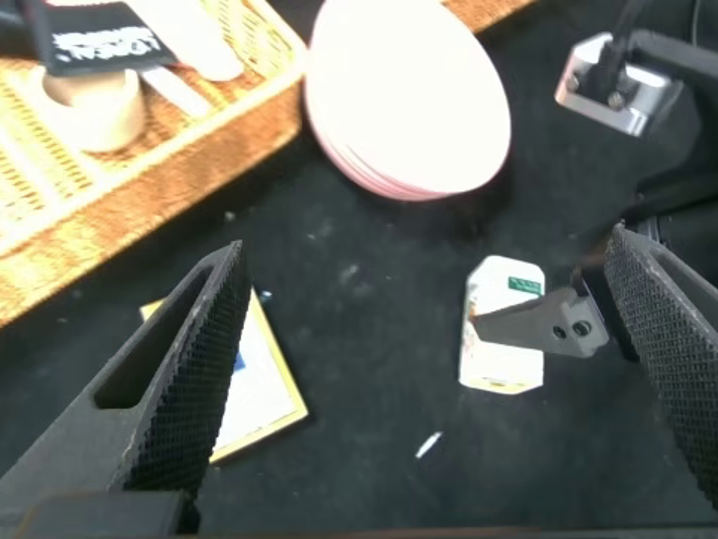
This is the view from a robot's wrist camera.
Prompt: What is the direct line distance between the packet near (503, 364) and the point at (334, 96)? No need to be exact.
Response: around 0.19 metres

Prompt: Please tell me the depth of the packet near (503, 364) as seen from the camera. No need to be exact.
Response: around 0.29 metres

Prompt: Need depth of the point at (105, 205) from the camera. No need to be exact.
Response: around 0.27 metres

